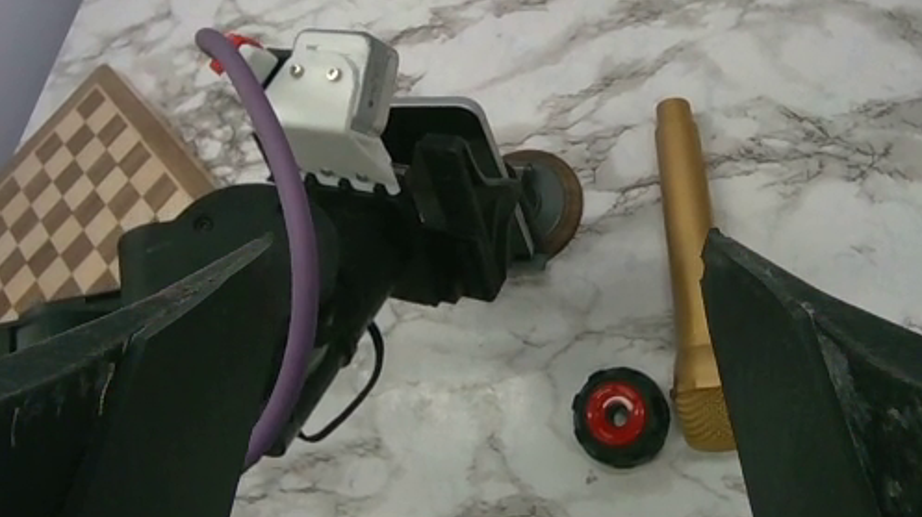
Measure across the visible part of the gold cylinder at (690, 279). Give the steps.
Real size ≈ 23.3 cm
Opposite edges: (673, 98), (706, 449)
Size in pixels = √((706 − 673)² + (449 − 98)²) = 353 px
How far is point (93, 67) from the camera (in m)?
0.826
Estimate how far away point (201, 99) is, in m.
0.736
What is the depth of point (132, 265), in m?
0.234
